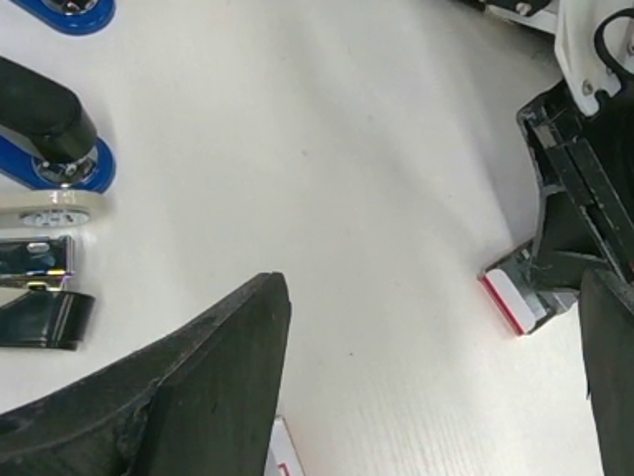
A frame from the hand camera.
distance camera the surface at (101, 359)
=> 34.7 cm
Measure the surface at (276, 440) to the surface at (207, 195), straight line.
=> 12.5 cm
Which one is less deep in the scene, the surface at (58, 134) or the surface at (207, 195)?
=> the surface at (58, 134)
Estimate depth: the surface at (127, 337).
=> 35.1 cm
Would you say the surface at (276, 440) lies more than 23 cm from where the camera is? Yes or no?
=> yes
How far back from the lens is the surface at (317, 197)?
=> 38.5 cm
